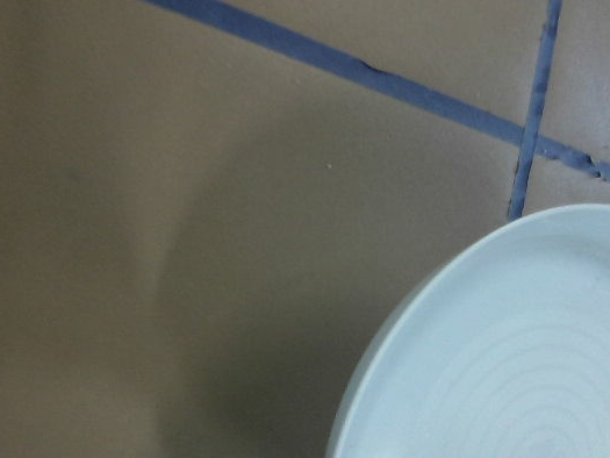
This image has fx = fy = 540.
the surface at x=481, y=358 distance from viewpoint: 19cm
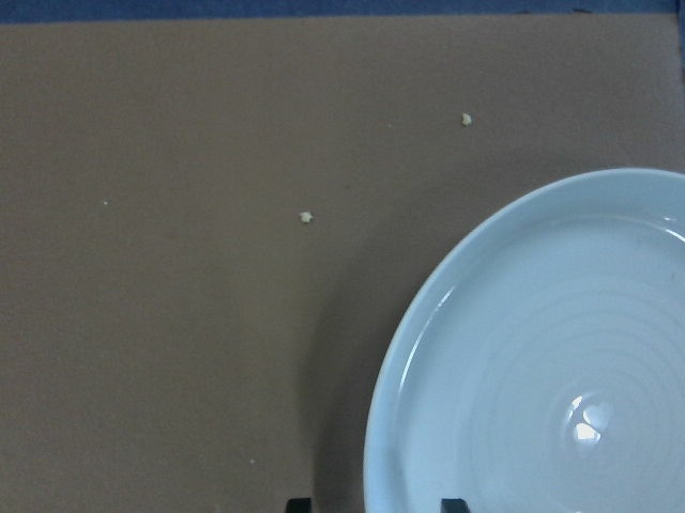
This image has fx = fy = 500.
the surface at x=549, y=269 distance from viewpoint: 17cm
